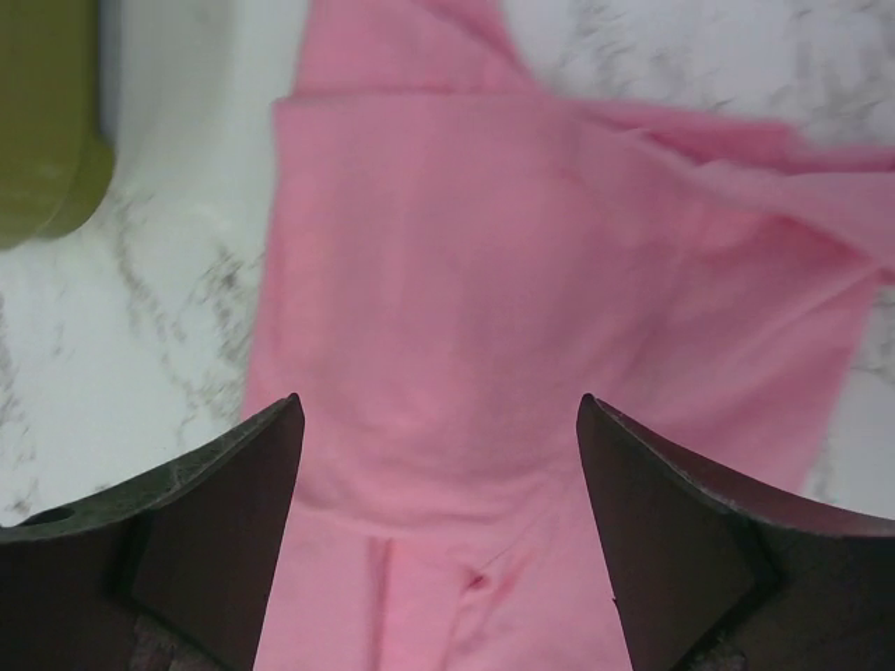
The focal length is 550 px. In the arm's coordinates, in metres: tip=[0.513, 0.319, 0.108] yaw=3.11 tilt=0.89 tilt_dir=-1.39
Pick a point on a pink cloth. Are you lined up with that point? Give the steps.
Pink cloth: pixel (532, 280)
Where the gripper would land if lowered vertically: (492, 383)
Offset right in the image: about 0.017 m
Offset up in the image: about 0.044 m
Image right, in the arm's axes = (cos(yaw), sin(yaw)) = (cos(3.11), sin(3.11)) = (-1.000, 0.032)
Image up, in the arm's axes = (-sin(yaw), cos(yaw)) = (-0.032, -1.000)
Move = offset right * image right + offset up * image up = 0.017 * (-1.000, 0.032) + 0.044 * (-0.032, -1.000) = (-0.018, -0.043) m
Target = tip + move = (0.513, 0.319) + (-0.018, -0.043) = (0.495, 0.276) m
Distance to move = sqrt((-0.018)^2 + (-0.043)^2) = 0.047 m
Lined up (within 0.02 m)? 0.047 >= 0.02, so no
